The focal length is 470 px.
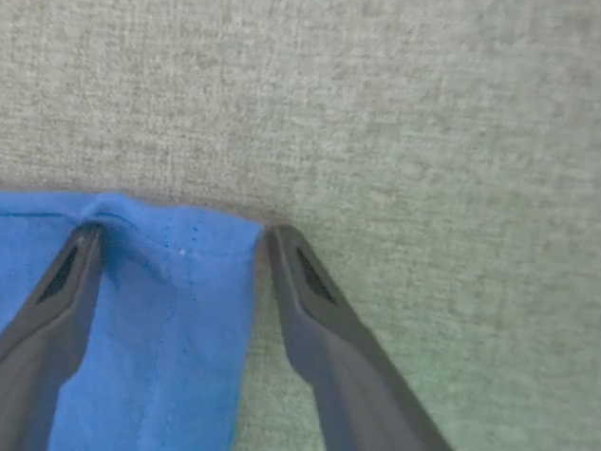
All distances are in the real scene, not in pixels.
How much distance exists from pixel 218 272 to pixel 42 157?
4.7 cm

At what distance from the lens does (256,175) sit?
9.6 cm

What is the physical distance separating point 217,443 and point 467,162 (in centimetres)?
7.8

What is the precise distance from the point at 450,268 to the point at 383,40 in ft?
0.151

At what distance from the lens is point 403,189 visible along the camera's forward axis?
0.098 metres

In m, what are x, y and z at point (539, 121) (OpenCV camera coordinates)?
(0.043, -0.019, 0.097)

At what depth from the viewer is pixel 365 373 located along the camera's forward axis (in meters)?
0.074

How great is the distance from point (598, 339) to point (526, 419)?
0.021 meters

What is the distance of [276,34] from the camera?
0.307ft

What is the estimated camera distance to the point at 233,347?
4.01 inches

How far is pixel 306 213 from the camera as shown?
0.098 m

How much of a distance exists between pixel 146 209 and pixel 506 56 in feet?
0.246

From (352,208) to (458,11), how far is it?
4.1 centimetres

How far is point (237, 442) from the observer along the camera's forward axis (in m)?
0.105

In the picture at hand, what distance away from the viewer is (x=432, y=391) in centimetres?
10.3

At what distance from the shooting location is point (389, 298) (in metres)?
0.100

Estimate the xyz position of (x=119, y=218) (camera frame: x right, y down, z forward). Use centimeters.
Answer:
(-3.9, -0.2, 9.6)

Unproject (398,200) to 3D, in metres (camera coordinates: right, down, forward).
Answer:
(0.018, -0.005, 0.098)
